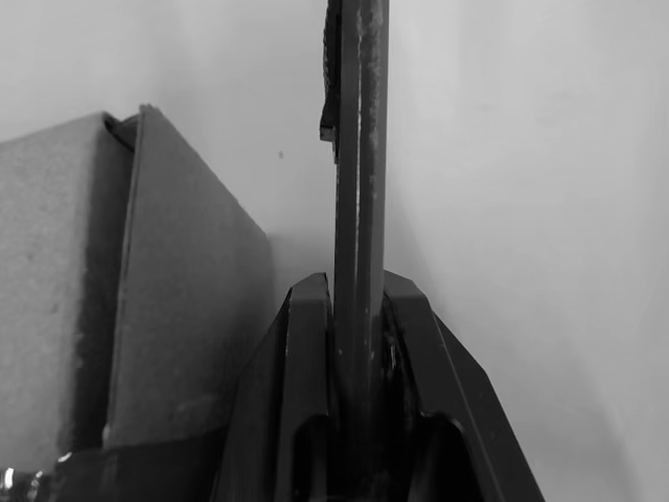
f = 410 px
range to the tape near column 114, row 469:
2.1 inches
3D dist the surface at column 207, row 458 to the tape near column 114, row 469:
0.6 inches
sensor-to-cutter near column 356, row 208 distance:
2.4 inches
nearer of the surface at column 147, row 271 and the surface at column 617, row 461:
the surface at column 147, row 271
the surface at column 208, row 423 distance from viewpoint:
2.7 inches
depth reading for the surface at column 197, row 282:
2.9 inches
